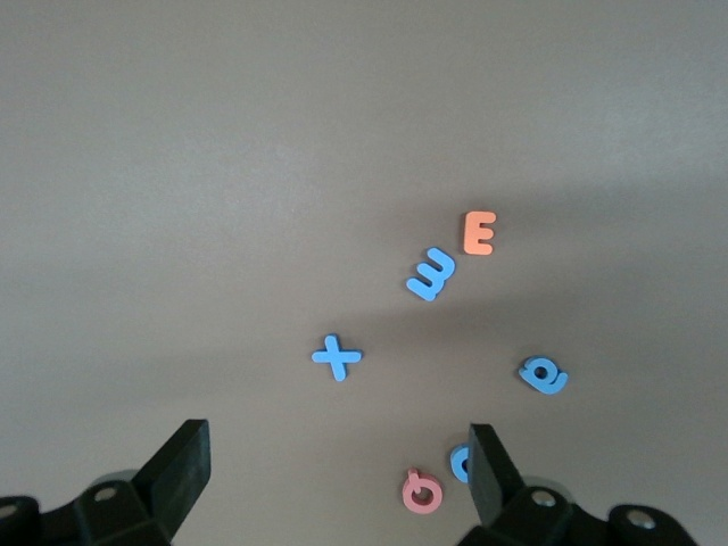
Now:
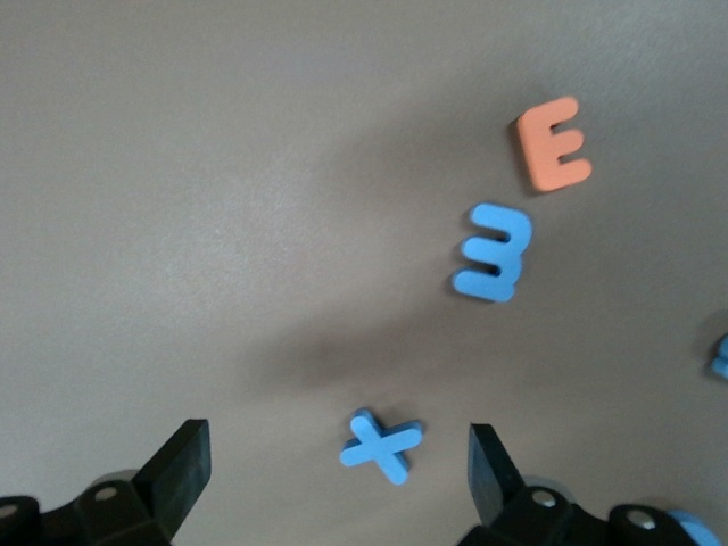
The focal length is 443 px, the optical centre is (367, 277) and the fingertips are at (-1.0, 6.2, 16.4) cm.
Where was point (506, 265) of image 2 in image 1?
[435, 283]
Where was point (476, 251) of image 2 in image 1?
[423, 270]
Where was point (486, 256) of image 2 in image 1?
[427, 274]
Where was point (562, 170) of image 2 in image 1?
[478, 246]
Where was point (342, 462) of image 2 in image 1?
[312, 358]
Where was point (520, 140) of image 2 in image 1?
[463, 224]
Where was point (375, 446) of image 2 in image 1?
[334, 355]
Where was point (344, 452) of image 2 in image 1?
[315, 353]
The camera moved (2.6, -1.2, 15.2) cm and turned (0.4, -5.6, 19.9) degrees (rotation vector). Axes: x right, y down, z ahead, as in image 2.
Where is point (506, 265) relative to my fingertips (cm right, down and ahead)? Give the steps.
Match in image 1: (435, 283)
Lens distortion: small, but the shift is too small to rely on once the turn is undone
Depth ≈ 17.6 cm
Right of the camera = (x - centre x) × depth / focal length = (506 - 367) × 17.6 / 443 = 5.5 cm
Down from the camera = (y - centre y) × depth / focal length = (265 - 277) × 17.6 / 443 = -0.5 cm
Offset = (right, down, depth) - fingertips = (5.5, -0.5, 17.6) - (-1.0, 6.2, 16.4) = (6.5, -6.7, 1.2) cm
Between the fingers? no
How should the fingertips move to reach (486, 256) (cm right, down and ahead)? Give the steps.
Match in image 1: (427, 274)
Lens distortion: small, but the shift is too small to rely on once the turn is undone
Depth ≈ 17.7 cm
Right of the camera = (x - centre x) × depth / focal length = (486 - 367) × 17.7 / 443 = 4.8 cm
Down from the camera = (y - centre y) × depth / focal length = (256 - 277) × 17.7 / 443 = -0.8 cm
Offset = (right, down, depth) - fingertips = (4.8, -0.8, 17.7) - (-1.0, 6.2, 16.4) = (5.8, -7.0, 1.3) cm
Between the fingers? no
